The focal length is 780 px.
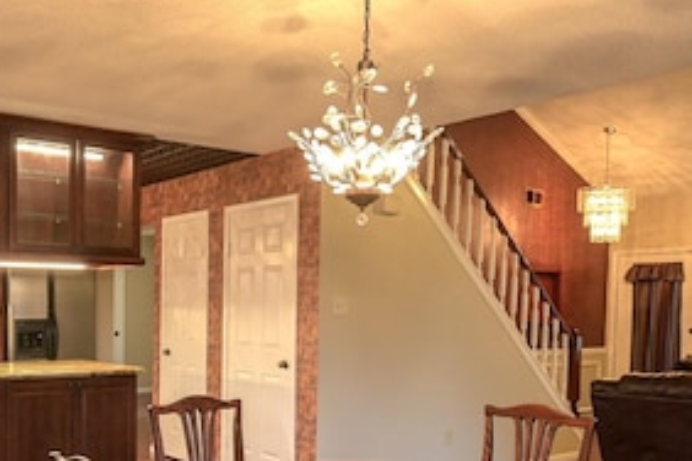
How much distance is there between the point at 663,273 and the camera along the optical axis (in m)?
9.23

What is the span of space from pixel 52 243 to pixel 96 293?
5216mm

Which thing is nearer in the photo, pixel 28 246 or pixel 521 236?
pixel 28 246

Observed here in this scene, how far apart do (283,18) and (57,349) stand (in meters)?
7.02

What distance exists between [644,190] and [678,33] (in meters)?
6.44

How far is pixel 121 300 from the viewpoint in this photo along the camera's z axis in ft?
30.1

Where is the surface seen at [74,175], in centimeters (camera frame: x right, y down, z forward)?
(-173, -36, 484)

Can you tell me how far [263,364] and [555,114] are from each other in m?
4.61

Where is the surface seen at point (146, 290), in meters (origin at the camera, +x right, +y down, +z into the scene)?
(-2.60, 0.77, 9.85)

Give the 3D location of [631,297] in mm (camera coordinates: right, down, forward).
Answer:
(3124, 818, 9516)

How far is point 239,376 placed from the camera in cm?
593

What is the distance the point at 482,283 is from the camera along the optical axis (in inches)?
251

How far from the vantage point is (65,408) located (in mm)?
4479

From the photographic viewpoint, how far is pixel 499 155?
29.1 feet

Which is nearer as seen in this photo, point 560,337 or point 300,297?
point 300,297

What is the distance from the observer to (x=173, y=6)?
3.04 meters

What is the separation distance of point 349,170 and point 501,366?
4.04 meters

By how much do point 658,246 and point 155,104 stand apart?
6.82 metres

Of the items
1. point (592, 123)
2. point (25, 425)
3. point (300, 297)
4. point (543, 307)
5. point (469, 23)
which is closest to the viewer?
point (469, 23)

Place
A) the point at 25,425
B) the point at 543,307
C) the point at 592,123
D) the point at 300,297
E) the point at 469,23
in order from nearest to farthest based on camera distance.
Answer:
the point at 469,23 → the point at 25,425 → the point at 300,297 → the point at 543,307 → the point at 592,123

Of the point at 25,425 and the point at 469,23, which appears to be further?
the point at 25,425

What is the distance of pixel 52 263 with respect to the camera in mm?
4764

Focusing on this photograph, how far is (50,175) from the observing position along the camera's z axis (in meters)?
4.74
